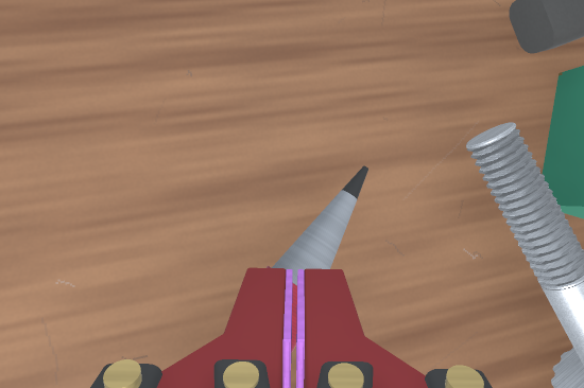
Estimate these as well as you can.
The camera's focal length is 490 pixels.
[request] How much should the hand move in the plane at right angles to the fingers to point right at the plug, in cm?
[reply] right 6.8 centimeters, then up 4.7 centimeters
[request] How much should the hand move in the plane at right angles to the fingers to point right at point column 44, row 235, in cm?
[reply] left 5.0 centimeters, then up 0.7 centimeters
[request] How much should the hand move in the plane at right angles to the fingers to point right at point column 566, row 172, in cm?
[reply] right 6.6 centimeters, then up 1.0 centimeters
[request] In the photo, does the bolt appear to the left of the hand?
[reply] no
